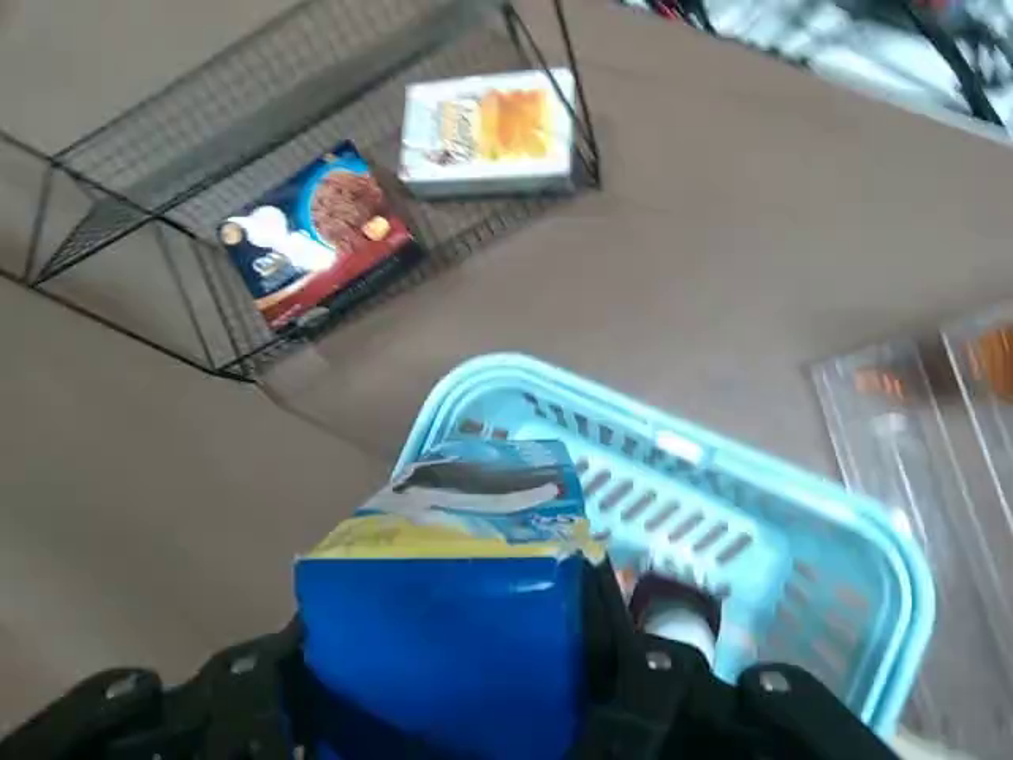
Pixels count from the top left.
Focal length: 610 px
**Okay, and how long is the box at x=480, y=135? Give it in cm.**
Around 16.0 centimetres, longest side.

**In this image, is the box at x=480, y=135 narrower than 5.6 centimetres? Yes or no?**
no

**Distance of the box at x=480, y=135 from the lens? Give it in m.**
Roughly 0.557 metres.

